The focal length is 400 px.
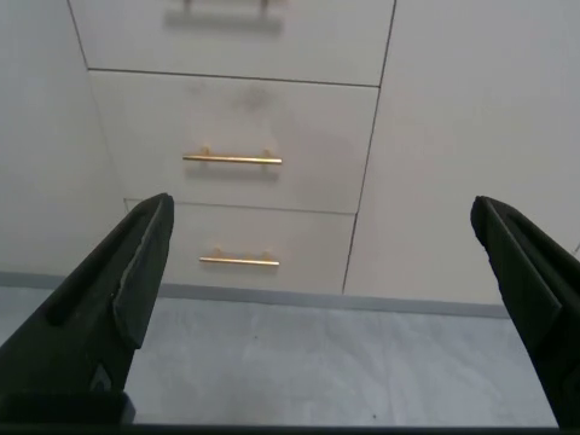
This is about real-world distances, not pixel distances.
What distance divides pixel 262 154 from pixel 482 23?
0.350 meters

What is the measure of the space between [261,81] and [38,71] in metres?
0.314

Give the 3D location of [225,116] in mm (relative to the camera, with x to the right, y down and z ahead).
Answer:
(-95, -150, 591)

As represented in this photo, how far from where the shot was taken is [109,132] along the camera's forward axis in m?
0.616

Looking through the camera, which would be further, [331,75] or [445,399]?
[445,399]

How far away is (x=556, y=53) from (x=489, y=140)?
14.0 cm

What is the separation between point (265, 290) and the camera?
2.864 ft

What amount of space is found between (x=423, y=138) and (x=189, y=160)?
14.49 inches

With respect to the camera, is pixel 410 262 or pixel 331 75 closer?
pixel 331 75

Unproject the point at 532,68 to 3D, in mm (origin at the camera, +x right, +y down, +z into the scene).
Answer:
(329, -203, 526)

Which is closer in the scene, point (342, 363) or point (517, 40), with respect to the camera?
point (517, 40)

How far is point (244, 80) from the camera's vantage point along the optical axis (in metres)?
0.553

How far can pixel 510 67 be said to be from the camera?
526 mm

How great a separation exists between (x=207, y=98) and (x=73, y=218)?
371mm

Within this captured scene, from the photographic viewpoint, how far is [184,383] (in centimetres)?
72.2

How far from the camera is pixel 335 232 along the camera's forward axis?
737mm

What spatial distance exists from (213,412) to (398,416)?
0.326 m

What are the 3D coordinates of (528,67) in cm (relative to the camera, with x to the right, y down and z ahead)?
(32.3, -20.4, 52.5)

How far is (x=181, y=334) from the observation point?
31.22 inches

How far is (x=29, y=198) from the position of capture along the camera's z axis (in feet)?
2.339

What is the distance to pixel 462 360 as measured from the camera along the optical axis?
2.573 feet
